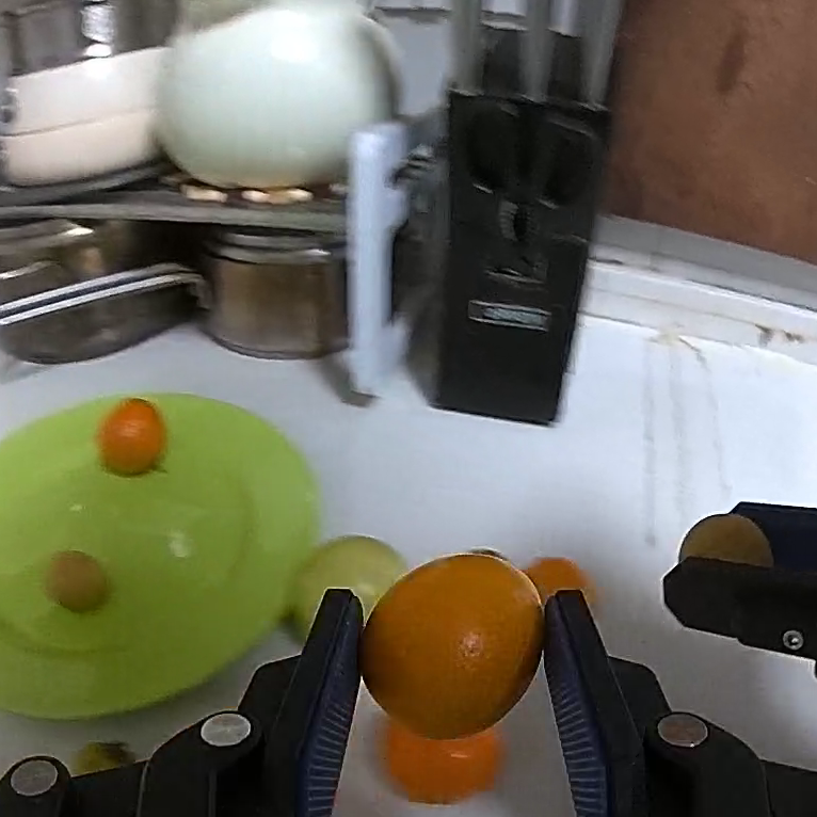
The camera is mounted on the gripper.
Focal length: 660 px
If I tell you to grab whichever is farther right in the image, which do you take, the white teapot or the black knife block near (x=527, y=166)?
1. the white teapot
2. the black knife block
2
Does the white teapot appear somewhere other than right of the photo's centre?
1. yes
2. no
1
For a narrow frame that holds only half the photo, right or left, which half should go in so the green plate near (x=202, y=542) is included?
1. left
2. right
1
